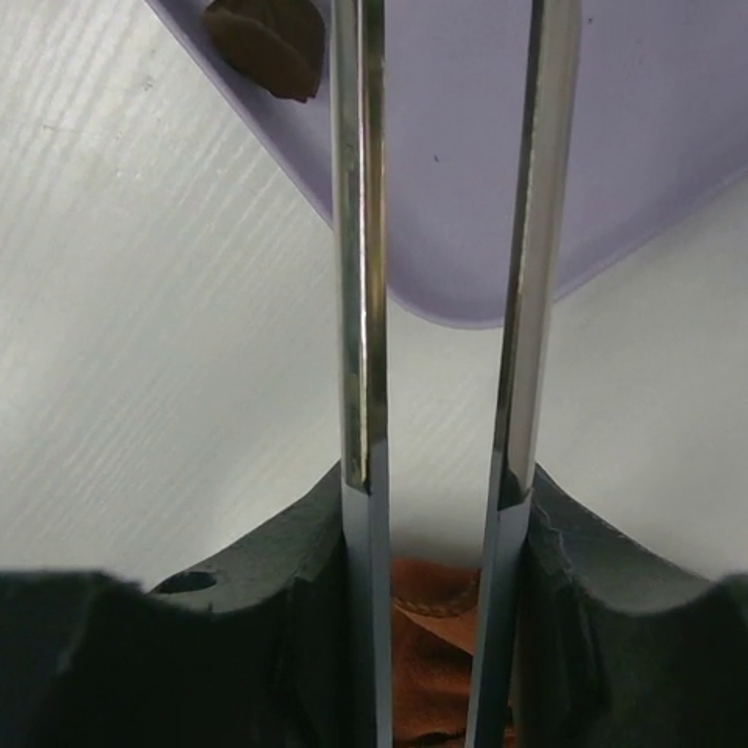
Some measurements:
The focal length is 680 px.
In image terms, to be aligned with the gripper, the lilac plastic tray near (714, 77) must travel to the left.
If the robot picked up the chocolate near (268, 31), it would carry it to the lilac plastic tray near (714, 77) by moving it to the right in the frame.
